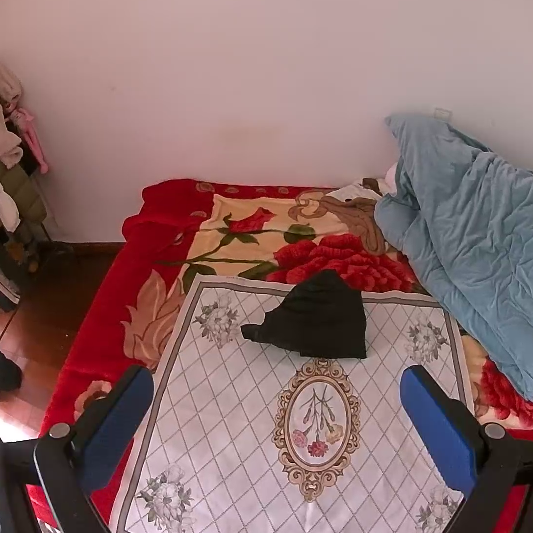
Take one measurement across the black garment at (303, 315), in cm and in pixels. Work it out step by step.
Real size ≈ 20.7 cm
Endpoints: (303, 281), (303, 356)
Size in the image = 356 − 281 = 75 px
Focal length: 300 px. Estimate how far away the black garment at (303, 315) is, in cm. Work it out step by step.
Depth = focal length × real size ÷ size in the image = 300 × 20.7 ÷ 75 = 82.8 cm
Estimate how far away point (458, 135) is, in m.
0.89
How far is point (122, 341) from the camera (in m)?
0.77
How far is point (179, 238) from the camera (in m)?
1.07
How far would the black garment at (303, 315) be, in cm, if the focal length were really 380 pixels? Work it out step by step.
Depth = focal length × real size ÷ size in the image = 380 × 20.7 ÷ 75 = 104.9 cm
